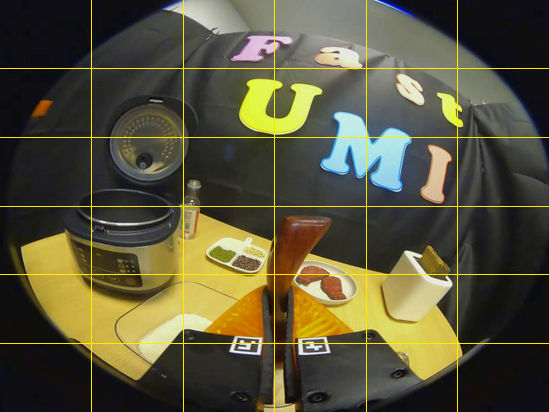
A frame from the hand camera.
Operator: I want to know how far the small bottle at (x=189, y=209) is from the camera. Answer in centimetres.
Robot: The depth is 50.5 cm.
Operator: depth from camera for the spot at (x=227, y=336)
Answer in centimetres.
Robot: It's 6.4 cm away.
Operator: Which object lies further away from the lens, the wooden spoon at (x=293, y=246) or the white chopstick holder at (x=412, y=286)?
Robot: The white chopstick holder is the farther one.
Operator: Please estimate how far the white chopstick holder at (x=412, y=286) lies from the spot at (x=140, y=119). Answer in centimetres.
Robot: Somewhere around 76.5 cm.
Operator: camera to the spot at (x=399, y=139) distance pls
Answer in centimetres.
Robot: Somewhere near 64.5 cm.
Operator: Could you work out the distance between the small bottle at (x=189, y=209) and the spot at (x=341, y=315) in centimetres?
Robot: Looks like 52.2 cm.
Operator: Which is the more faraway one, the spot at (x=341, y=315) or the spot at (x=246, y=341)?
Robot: The spot at (x=341, y=315), by depth.
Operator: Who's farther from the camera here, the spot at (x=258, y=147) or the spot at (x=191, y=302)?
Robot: I think the spot at (x=258, y=147).
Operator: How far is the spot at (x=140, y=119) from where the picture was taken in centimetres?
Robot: About 27.3 cm from the camera.
